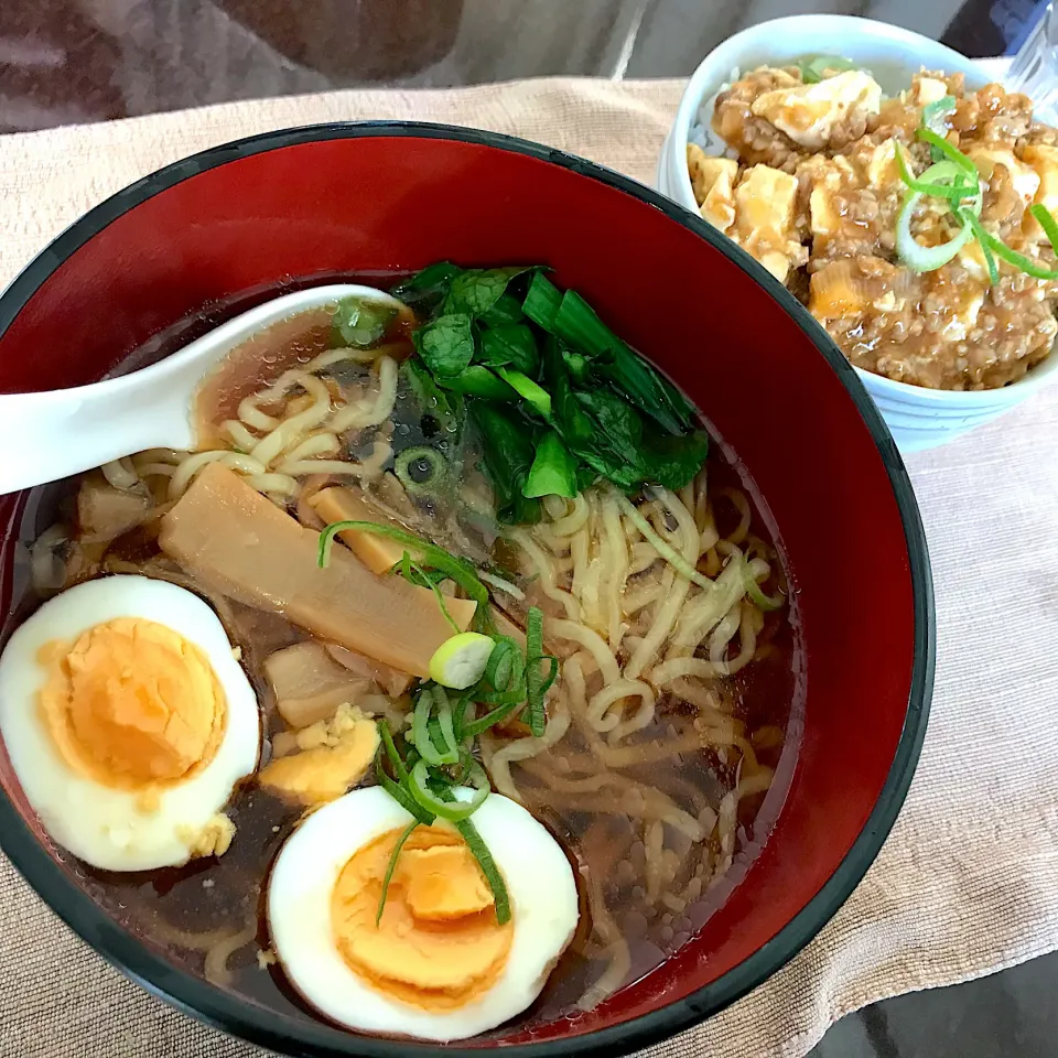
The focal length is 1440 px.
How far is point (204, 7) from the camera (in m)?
0.344
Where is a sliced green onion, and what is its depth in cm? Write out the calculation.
Position in the image: (424, 550)
Opposite edges: (327, 526), (486, 587)
Size in the image = √((486 - 327)² + (587 - 526)²) = 170 px
Actual size ≈ 3.0 cm
Distance = focal length × actual size / size in the image = 1440 × 3.0 / 170 = 25.4 cm
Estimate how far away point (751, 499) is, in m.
0.280
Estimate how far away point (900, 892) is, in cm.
27.1
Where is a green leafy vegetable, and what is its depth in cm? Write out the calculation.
Position in the image: (553, 392)
Opposite edges: (412, 282), (681, 485)
Size in the image = √((681 - 412)² + (485 - 282)²) = 337 px
Actual size ≈ 6.3 cm
Distance = focal length × actual size / size in the image = 1440 × 6.3 / 337 = 26.9 cm
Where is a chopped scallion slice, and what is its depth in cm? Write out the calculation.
Position in the image: (487, 868)
Opposite edges: (464, 819), (509, 920)
Size in the image = √((509 - 464)² + (920 - 819)²) = 111 px
Actual size ≈ 1.8 cm
Distance = focal length × actual size / size in the image = 1440 × 1.8 / 111 = 23.4 cm
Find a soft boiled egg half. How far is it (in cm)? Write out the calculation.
Position in the image: (420, 917)
Opposite edges: (268, 910), (574, 926)
Size in the image = √((574 - 268)² + (926 - 910)²) = 306 px
Actual size ≈ 4.9 cm
Distance = focal length × actual size / size in the image = 1440 × 4.9 / 306 = 23.1 cm
